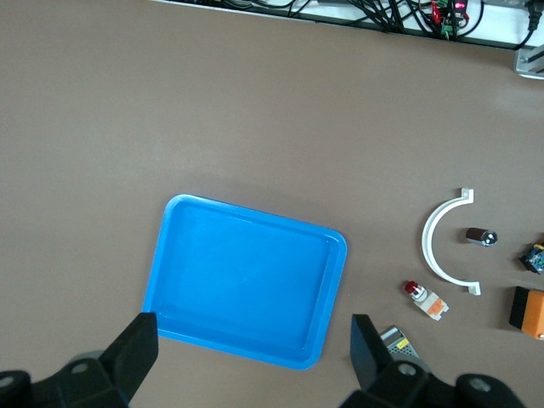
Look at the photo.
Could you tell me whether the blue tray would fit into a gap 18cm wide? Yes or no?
No

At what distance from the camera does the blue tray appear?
62.2cm

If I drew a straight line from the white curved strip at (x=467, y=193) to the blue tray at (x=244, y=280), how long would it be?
44.3cm

